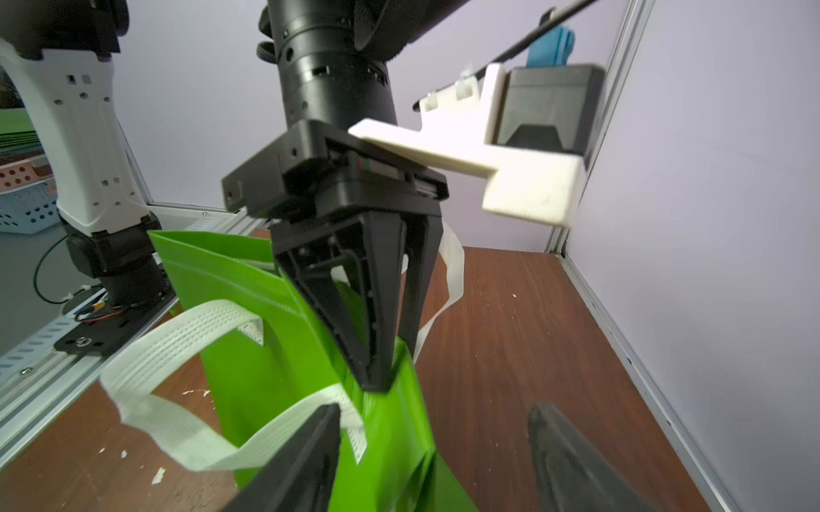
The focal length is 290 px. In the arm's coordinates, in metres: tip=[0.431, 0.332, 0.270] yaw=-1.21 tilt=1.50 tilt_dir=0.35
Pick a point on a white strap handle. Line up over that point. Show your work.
White strap handle: at (155, 356)
Spot straight below the gripper: (417, 448)
Error right in the image ≈ -0.130 m
Error up in the image ≈ 0.043 m
Image right, in the arm's axes = (cos(yaw), sin(yaw)) = (cos(-1.21), sin(-1.21)) = (0.353, -0.936)
Image up, in the arm's axes = (-sin(yaw), cos(yaw)) = (0.936, 0.353)
Move = error right × image right + error up × image up = -0.130 × (0.353, -0.936) + 0.043 × (0.936, 0.353) = (-0.006, 0.137) m
Goal = tip + move = (0.431, 0.332) + (-0.006, 0.137) = (0.425, 0.469) m
Length of the move = √((-0.006)² + 0.137²) = 0.137 m
Lined up already (within 0.02 m)? 0.137 ≥ 0.02, so no
